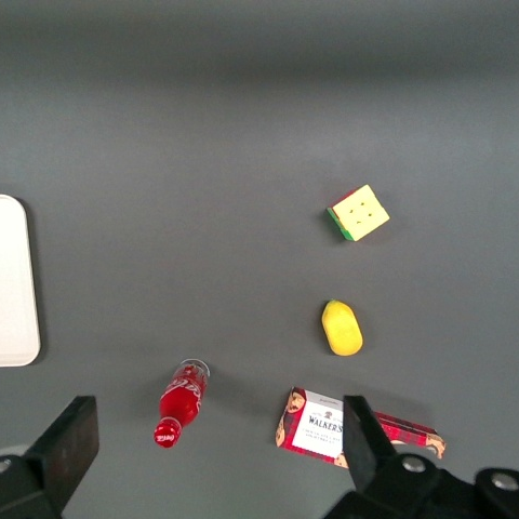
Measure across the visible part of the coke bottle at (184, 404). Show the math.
Actual size ≈ 5.2 cm
Endpoints: (161, 397), (200, 409)
Size in the image = √((200 − 161)² + (409 − 397)²) = 41 px
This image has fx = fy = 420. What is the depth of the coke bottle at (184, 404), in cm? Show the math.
Distance from the camera = focal length × actual size ÷ size in the image = 420 × 5.2 ÷ 41 = 53.3 cm
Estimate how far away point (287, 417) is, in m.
0.62
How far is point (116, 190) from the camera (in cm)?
62.3
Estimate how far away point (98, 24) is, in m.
0.60
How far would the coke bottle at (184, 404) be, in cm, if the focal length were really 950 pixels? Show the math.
Distance from the camera = focal length × actual size ÷ size in the image = 950 × 5.2 ÷ 41 = 120.5 cm
